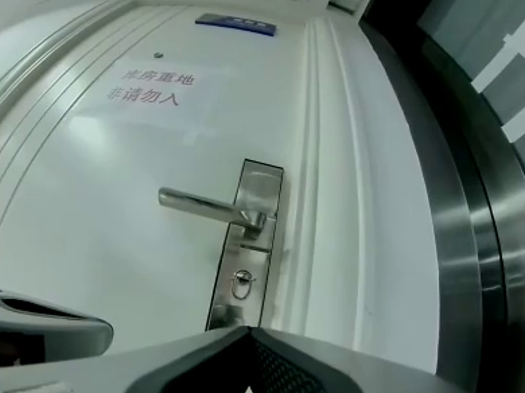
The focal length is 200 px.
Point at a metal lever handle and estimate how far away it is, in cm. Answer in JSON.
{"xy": [178, 201], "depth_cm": 21.9}
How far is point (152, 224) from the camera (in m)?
0.273
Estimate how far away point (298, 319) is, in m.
0.228
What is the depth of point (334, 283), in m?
0.239
